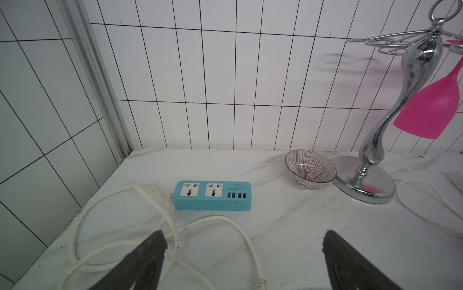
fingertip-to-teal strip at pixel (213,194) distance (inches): 9.5
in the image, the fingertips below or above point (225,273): above
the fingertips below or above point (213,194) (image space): below
